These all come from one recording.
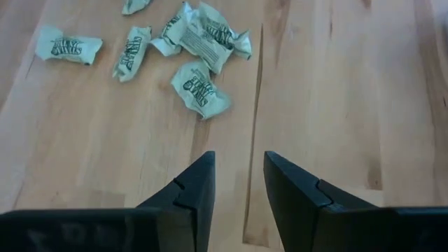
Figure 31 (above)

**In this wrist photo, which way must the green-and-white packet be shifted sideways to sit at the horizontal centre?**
Right.

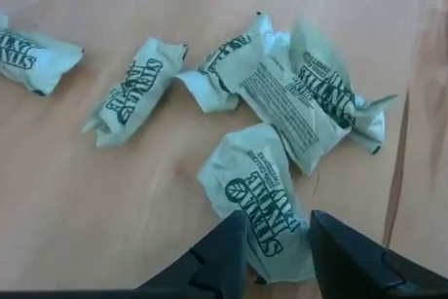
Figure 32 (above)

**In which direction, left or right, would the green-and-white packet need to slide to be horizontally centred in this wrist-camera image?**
Left.

